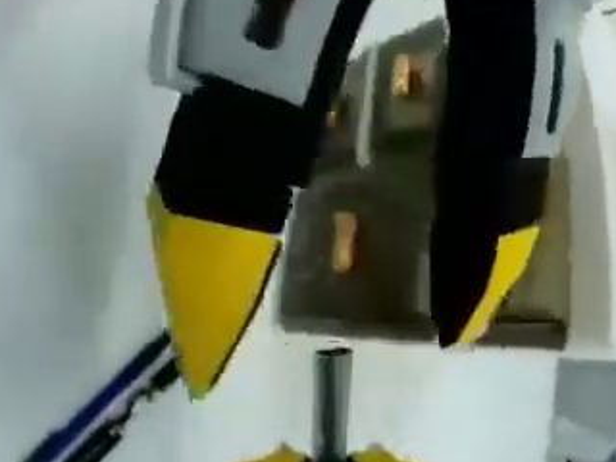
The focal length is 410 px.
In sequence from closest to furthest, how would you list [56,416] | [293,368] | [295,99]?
[295,99] → [56,416] → [293,368]

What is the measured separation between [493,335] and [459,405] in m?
0.352

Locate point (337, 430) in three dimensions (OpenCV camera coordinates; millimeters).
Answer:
(7, 51, 96)

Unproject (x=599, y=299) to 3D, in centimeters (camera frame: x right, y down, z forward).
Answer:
(11.8, 2.6, 13.3)

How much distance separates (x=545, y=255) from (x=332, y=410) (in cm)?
12.3

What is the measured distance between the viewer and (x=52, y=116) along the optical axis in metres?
0.207

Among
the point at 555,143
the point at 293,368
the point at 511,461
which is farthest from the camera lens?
the point at 511,461

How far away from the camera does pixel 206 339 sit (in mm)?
75

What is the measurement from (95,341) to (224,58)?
0.692ft

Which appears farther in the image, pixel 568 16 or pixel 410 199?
pixel 410 199

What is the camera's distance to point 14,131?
0.625 ft

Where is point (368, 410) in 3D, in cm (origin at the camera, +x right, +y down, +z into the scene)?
(5.5, 16.7, 35.1)

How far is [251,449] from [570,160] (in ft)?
0.905

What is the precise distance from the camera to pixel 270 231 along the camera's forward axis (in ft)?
0.228

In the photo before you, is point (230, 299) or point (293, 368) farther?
point (293, 368)

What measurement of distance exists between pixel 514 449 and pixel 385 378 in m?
0.435

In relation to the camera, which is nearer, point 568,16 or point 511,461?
point 568,16

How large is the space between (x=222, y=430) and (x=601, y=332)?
0.240 m

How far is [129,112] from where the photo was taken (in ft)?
0.794

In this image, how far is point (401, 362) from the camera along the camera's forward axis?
39.0 centimetres

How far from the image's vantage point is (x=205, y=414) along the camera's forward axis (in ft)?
0.817

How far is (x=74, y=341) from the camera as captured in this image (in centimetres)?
20.2

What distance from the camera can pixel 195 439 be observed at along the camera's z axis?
0.241 metres
